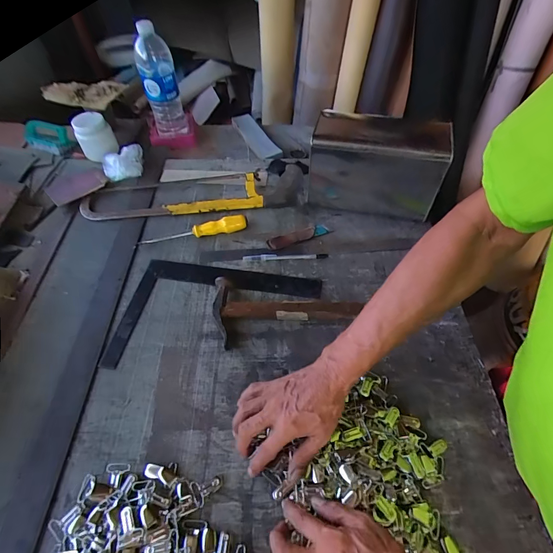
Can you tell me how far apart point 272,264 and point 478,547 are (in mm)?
463

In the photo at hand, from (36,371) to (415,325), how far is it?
535 mm

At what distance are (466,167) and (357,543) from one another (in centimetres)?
134.5

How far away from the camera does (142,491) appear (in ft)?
1.325

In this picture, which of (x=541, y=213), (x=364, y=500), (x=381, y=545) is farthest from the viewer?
(x=364, y=500)

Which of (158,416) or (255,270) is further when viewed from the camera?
(255,270)

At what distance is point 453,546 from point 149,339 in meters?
0.464

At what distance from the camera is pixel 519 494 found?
402 millimetres

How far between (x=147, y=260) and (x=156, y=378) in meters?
0.232

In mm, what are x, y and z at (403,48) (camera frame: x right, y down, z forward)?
(434, -779, 1176)

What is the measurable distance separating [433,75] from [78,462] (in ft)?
4.419

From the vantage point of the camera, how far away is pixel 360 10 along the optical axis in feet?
3.893

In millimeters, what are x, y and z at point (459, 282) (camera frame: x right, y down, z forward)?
(191, 7, 360)

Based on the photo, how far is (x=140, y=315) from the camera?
0.563 m

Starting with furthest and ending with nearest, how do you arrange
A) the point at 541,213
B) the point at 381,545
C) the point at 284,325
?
1. the point at 284,325
2. the point at 381,545
3. the point at 541,213

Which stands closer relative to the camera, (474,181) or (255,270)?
(255,270)

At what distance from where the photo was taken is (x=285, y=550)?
0.337 metres

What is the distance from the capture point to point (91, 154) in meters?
0.810

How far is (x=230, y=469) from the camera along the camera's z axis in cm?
42.5

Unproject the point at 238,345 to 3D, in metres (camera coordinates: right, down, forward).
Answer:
(-0.058, 0.106, 0.530)

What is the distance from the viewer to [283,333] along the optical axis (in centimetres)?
53.9

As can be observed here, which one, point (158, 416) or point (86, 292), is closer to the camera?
point (158, 416)

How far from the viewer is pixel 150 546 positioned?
367mm
